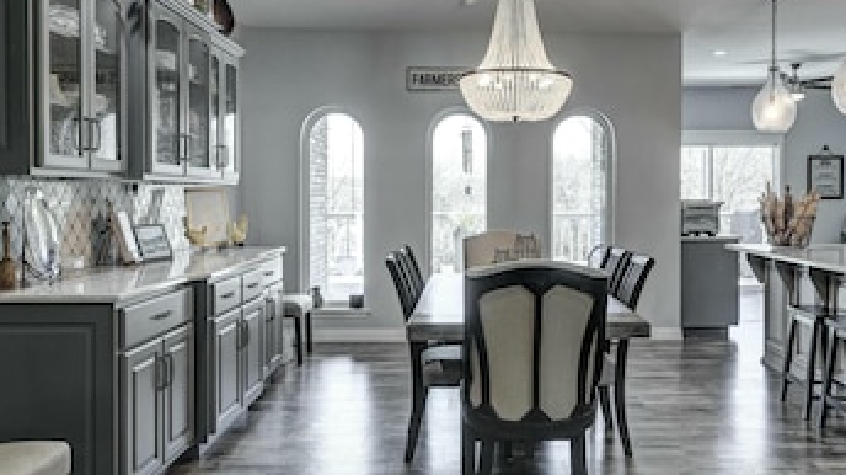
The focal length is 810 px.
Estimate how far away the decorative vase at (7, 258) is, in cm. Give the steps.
Endpoints: (8, 221), (8, 290)
Real size ≈ 26.3 cm
Size in pixels = 290 − 221 = 69 px
Distance = focal length × real size ÷ size in pixels = 810 × 26.3 ÷ 69 = 308.7 cm
